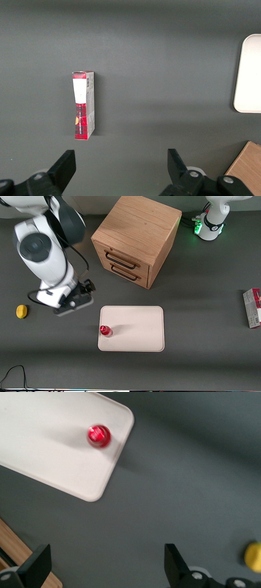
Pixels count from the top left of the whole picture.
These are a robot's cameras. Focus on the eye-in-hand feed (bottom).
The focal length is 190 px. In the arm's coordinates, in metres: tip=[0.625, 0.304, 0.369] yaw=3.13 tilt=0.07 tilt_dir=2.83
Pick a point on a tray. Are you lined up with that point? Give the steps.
Tray: at (30, 426)
Going straight down, the gripper lands at: (106, 480)
Offset right in the image ≈ -0.191 m
Offset up in the image ≈ 0.145 m
Image right, in the arm's axes = (cos(yaw), sin(yaw)) = (cos(3.13), sin(3.13)) = (-1.000, 0.012)
Image up, in the arm's axes = (-sin(yaw), cos(yaw)) = (-0.012, -1.000)
Move = offset right × image right + offset up × image up = -0.191 × (-1.000, 0.012) + 0.145 × (-0.012, -1.000) = (0.189, -0.147) m
New position = tip + move = (0.625, 0.304) + (0.189, -0.147) = (0.814, 0.157) m
Length of the move = √(0.189² + (-0.147)²) = 0.239 m
Lined up (within 0.02 m)? 0.239 ≥ 0.02, so no
